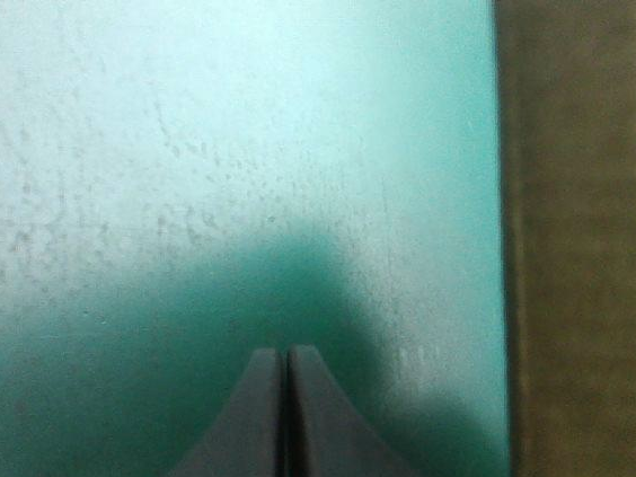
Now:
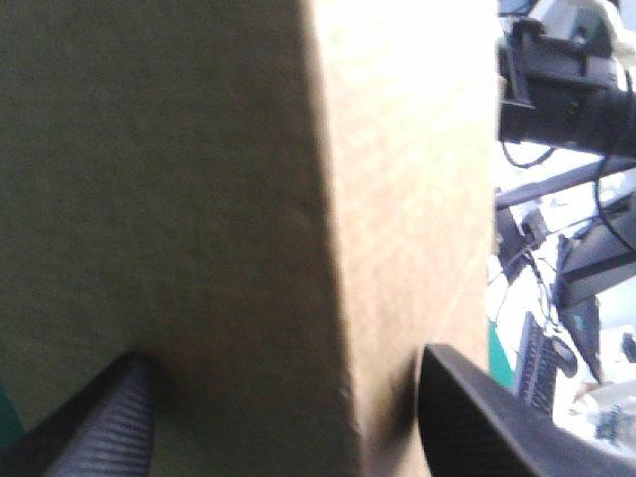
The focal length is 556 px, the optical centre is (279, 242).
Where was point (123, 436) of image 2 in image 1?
on the gripper
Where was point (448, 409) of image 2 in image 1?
on the gripper
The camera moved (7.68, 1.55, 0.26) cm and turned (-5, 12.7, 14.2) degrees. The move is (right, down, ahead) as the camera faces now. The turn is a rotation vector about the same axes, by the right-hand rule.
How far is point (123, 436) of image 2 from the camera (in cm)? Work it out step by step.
Same point in image 1: it moves with the camera, so can't triangulate
Estimated depth ≈ 9.9 cm
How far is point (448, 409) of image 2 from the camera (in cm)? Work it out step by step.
Same point in image 1: it moves with the camera, so can't triangulate
Estimated depth ≈ 10.0 cm
